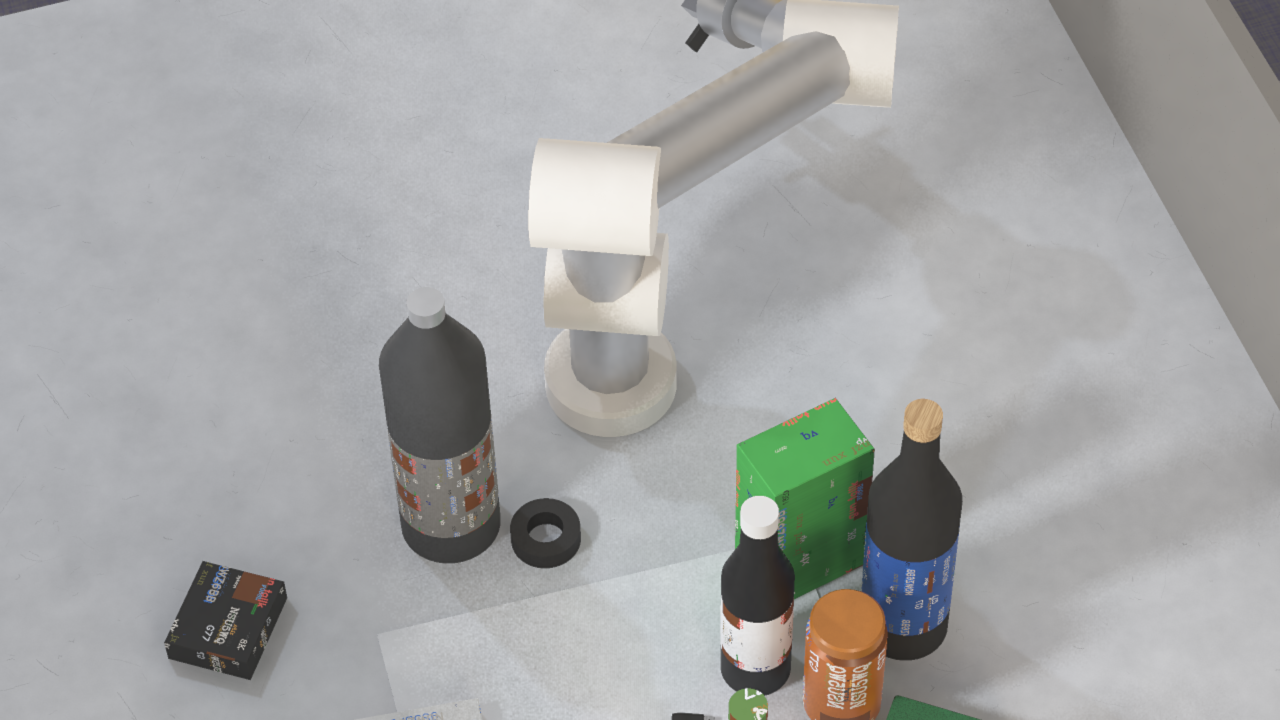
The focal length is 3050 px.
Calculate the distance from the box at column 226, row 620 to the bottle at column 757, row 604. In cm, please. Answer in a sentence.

I'd say 47 cm.

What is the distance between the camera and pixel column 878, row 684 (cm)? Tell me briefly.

Depth: 250 cm.

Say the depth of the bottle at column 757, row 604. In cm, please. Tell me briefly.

Estimated at 245 cm.

